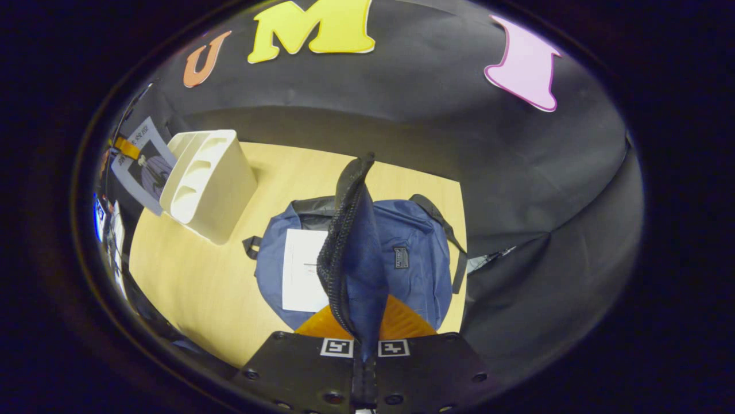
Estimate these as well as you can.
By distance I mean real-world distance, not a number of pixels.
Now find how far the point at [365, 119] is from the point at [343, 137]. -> 10.5 cm
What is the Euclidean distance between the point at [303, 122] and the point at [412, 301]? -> 56.2 cm
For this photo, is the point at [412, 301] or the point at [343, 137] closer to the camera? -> the point at [412, 301]
